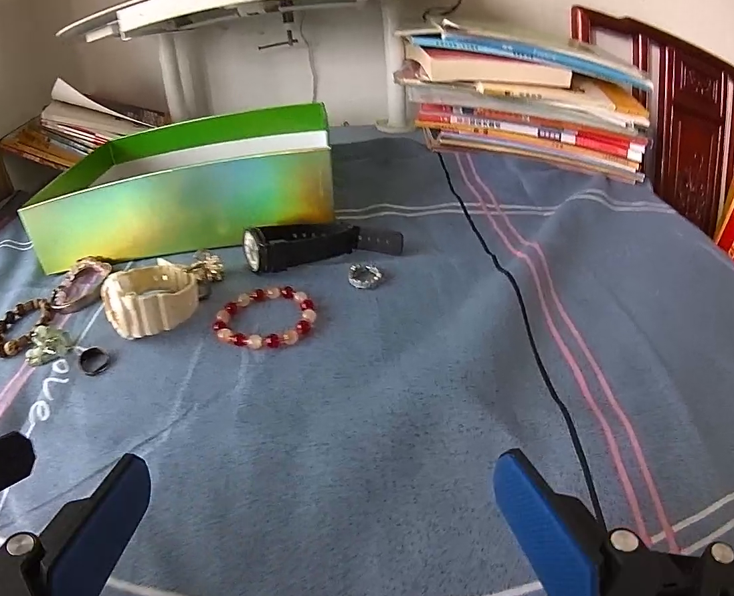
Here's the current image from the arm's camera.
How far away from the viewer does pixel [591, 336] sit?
8.9 in

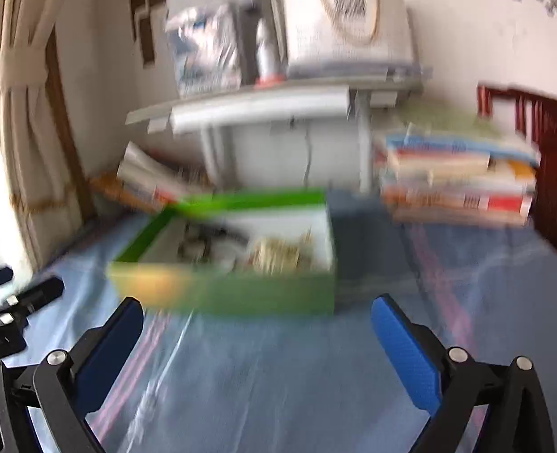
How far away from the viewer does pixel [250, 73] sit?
17.5 in

